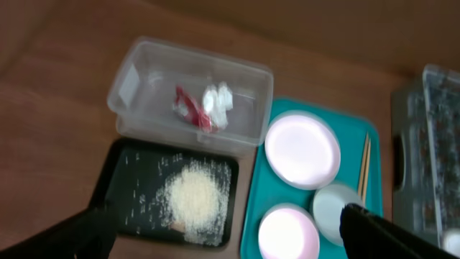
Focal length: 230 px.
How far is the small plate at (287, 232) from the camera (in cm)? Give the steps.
True size ≈ 11.5 cm
Opposite edges: (259, 231), (317, 231)
Size in the image = 317 - 259 = 58 px
Distance = focal length · true size / size in the image = 230 · 11.5 / 58 = 45.6 cm
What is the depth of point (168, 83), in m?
0.59
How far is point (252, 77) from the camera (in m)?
0.55
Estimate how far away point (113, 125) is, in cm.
53.0
